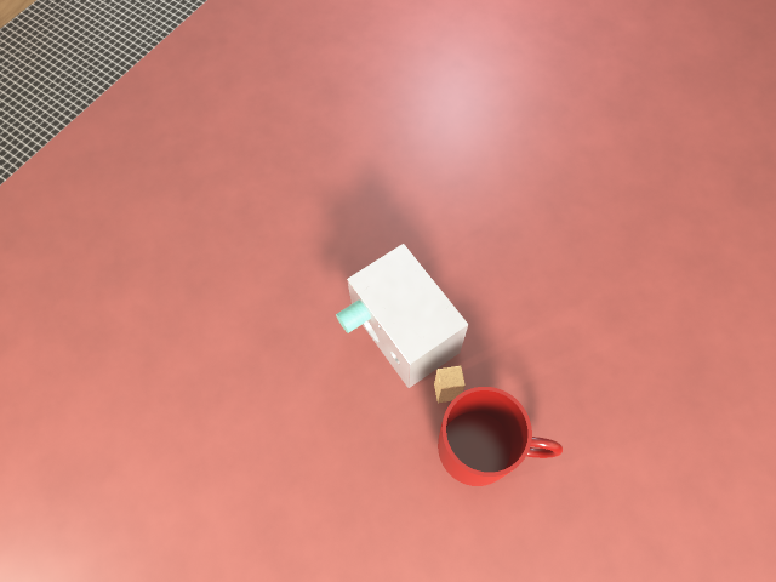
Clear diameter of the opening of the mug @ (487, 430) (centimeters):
8 cm
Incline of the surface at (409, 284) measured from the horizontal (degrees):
0°
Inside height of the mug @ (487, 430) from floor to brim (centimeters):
9 cm
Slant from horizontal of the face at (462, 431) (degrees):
0°
